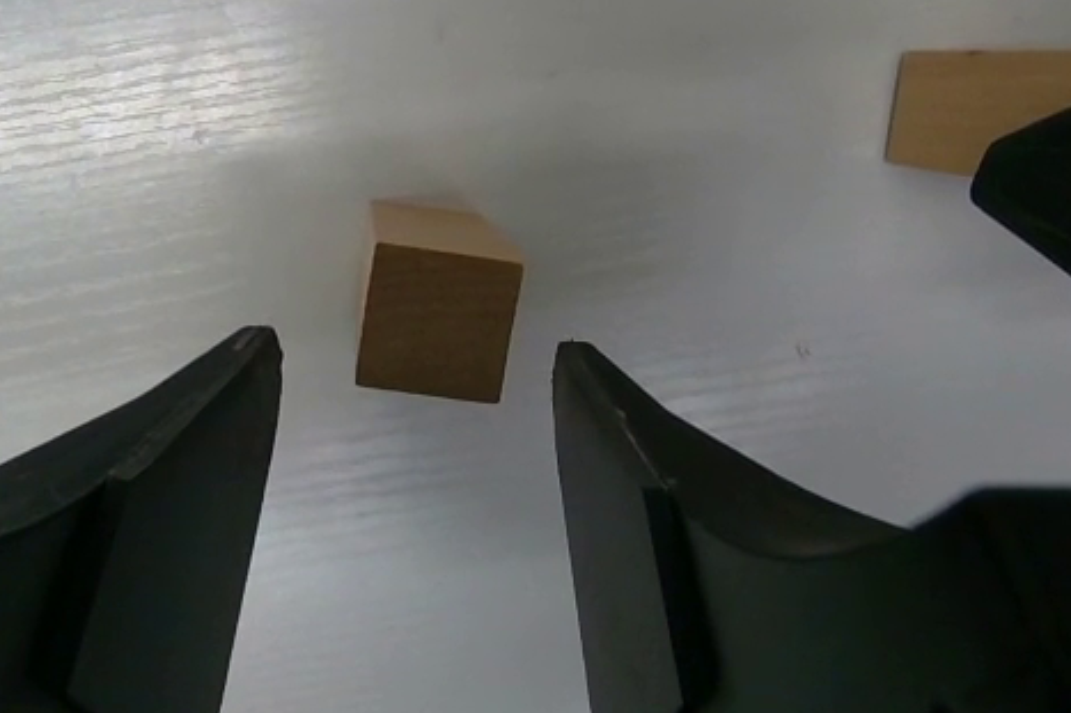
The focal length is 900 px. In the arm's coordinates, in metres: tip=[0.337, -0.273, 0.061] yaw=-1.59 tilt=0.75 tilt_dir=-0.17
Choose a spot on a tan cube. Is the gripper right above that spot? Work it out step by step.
Tan cube: pixel (443, 278)
Spot straight below the gripper: (409, 350)
Gap right in the image ≈ 0.006 m
Gap up in the image ≈ 0.013 m
Image right, in the arm's axes = (cos(yaw), sin(yaw)) = (cos(-1.59), sin(-1.59)) = (-0.019, -1.000)
Image up, in the arm's axes = (-sin(yaw), cos(yaw)) = (1.000, -0.019)
Move = gap right * image right + gap up * image up = 0.006 * (-0.019, -1.000) + 0.013 * (1.000, -0.019) = (0.013, -0.006) m
New position = tip + move = (0.337, -0.273) + (0.013, -0.006) = (0.350, -0.279) m
Length of the move = sqrt(0.013^2 + (-0.006)^2) = 0.014 m
Lined up (within 0.02 m)? 0.014 < 0.02, so yes
